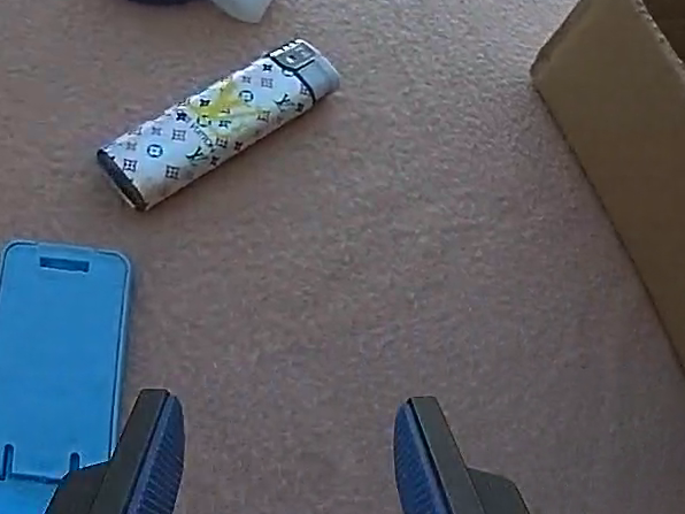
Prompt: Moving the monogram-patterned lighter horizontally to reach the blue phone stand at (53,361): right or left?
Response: left

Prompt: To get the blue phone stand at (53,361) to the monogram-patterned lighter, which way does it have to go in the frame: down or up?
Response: up

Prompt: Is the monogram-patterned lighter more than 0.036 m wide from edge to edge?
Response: no

